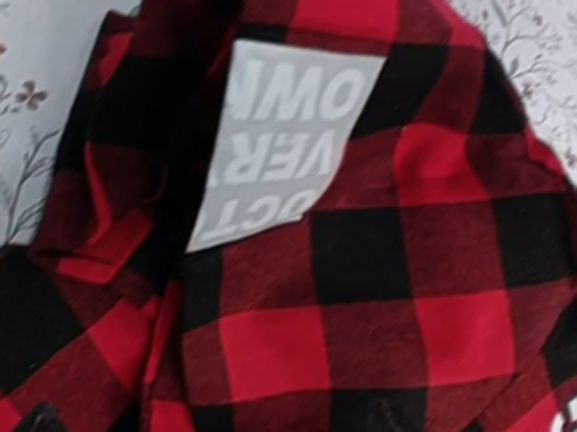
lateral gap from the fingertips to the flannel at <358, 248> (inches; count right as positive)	+2
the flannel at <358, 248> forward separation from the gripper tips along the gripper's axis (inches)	4
